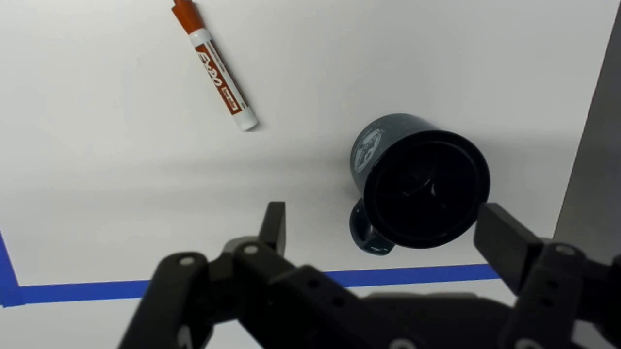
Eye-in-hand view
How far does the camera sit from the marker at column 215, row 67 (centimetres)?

30.0 cm

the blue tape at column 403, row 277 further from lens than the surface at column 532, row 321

Yes

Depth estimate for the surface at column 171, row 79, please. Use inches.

12.5 in

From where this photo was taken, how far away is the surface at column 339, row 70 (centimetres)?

32.6 cm

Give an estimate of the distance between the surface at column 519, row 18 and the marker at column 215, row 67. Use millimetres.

275 mm

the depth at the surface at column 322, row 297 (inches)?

3.4 in

